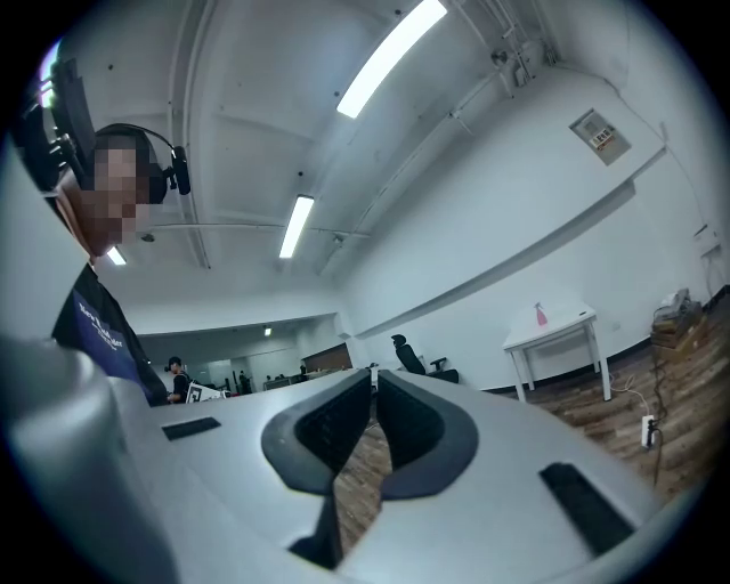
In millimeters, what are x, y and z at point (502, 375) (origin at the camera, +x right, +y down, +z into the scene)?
(1599, 1067, 1634)

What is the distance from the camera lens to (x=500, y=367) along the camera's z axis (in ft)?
5.449

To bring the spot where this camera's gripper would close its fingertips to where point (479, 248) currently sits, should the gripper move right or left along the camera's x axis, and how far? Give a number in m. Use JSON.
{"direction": "right", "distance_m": 1.232}

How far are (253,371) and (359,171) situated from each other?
5.432 metres

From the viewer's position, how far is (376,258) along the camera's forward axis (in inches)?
120.23

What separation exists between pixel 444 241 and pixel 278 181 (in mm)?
2342

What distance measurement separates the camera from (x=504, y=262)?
1626 millimetres

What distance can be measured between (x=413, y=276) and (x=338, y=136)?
2.065 m

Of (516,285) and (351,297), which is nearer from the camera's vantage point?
(516,285)

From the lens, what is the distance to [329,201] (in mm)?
2447

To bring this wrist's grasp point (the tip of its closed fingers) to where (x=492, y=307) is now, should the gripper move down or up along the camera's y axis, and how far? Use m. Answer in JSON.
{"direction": "down", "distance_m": 0.182}

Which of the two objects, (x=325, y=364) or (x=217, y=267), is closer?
(x=217, y=267)

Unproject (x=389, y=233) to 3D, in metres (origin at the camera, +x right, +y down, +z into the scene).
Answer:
(0.332, -0.896, 2.770)

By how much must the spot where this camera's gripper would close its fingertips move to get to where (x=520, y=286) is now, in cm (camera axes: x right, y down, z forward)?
(162.9, -5.7, 139.4)

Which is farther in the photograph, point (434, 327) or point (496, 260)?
point (434, 327)

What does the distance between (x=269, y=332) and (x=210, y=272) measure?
263.0cm

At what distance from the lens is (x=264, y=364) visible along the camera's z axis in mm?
4294

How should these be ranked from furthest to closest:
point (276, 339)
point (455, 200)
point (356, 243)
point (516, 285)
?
point (276, 339) > point (356, 243) > point (455, 200) > point (516, 285)

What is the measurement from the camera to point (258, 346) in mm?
4421

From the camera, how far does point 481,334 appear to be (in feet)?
6.094

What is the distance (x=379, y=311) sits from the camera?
3092mm

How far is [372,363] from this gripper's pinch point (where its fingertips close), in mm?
3797

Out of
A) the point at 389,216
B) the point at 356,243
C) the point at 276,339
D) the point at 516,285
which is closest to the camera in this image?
the point at 516,285

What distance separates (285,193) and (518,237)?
115.86 inches

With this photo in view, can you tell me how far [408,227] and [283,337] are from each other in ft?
15.673

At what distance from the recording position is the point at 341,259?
3737 mm

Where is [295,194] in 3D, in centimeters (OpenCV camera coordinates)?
(-107.8, -136.4, 224.1)
